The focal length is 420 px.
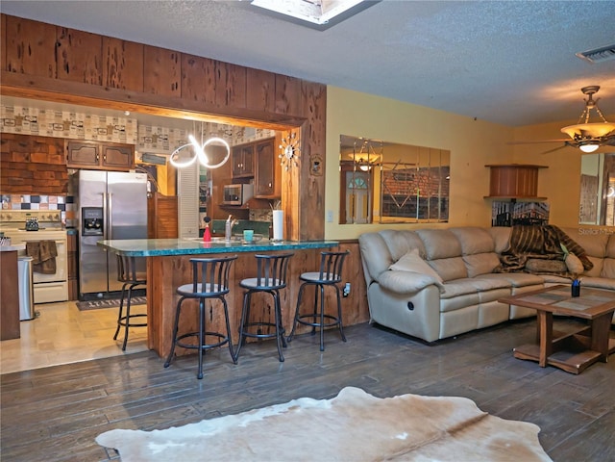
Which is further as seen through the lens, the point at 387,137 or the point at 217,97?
the point at 387,137

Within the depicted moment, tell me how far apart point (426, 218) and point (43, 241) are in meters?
5.02

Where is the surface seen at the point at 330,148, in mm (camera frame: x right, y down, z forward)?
(246, -894, 4617)

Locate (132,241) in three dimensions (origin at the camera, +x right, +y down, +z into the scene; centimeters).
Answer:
(-173, 10, 419)

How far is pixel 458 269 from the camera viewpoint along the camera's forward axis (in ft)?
16.7

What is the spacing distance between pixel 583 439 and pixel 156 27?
3793 mm

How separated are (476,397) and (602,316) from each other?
1.55 metres

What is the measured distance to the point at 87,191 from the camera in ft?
19.2

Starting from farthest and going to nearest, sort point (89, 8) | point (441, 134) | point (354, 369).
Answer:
point (441, 134) → point (354, 369) → point (89, 8)

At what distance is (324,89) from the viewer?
4.50 metres

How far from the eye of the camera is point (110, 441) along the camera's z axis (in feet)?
7.40

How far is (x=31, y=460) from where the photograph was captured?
209 cm

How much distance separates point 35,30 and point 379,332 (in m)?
3.95

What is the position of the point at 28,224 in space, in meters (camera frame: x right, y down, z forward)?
(-3.74, -0.08, 5.68)

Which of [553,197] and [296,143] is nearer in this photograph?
[296,143]

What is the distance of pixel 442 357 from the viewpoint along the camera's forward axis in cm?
371

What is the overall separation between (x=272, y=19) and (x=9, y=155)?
461 centimetres

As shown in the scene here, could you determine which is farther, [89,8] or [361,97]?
[361,97]

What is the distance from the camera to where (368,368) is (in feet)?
11.2

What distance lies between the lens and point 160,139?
6.90 meters

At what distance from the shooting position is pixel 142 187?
625 centimetres

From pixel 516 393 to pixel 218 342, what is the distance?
2.44 metres

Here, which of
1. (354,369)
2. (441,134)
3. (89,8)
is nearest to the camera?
(89,8)
